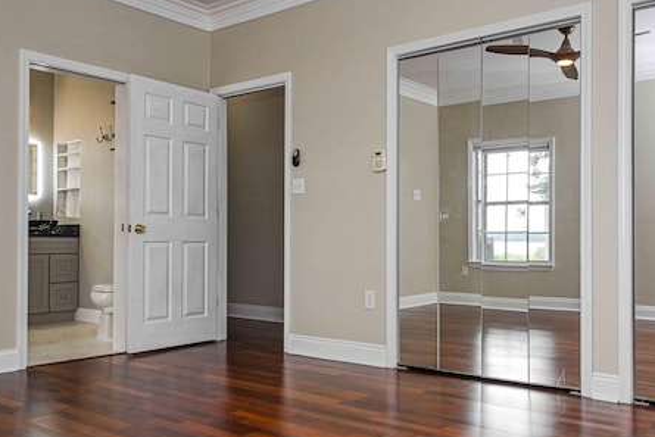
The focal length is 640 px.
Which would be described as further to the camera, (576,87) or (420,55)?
(420,55)

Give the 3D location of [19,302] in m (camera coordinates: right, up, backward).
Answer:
(-2.07, -0.57, -4.41)

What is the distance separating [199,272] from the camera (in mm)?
5388

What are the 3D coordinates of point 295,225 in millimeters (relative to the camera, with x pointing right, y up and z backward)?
(-250, -59, -5009)

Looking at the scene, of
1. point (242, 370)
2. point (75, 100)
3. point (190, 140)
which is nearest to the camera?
point (242, 370)

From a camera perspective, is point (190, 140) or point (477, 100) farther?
point (190, 140)

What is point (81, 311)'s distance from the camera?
22.2 feet

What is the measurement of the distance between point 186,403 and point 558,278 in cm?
220

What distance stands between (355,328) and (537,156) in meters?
1.77

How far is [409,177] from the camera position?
14.3 ft

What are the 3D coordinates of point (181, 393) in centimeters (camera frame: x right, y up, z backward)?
(-83, -100, -366)

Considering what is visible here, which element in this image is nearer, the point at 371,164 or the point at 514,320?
the point at 514,320

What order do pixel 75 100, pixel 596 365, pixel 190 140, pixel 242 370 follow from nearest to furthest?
pixel 596 365
pixel 242 370
pixel 190 140
pixel 75 100

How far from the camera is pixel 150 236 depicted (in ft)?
16.5

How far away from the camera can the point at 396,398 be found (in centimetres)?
349

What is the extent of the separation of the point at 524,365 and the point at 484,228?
2.87ft

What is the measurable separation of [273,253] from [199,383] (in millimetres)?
3010

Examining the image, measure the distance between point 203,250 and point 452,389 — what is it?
8.47 feet

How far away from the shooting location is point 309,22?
16.3ft

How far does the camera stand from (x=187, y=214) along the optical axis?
209 inches

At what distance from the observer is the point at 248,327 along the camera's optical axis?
6360 mm

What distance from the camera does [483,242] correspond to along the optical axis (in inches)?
157

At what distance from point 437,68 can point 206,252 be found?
248 centimetres
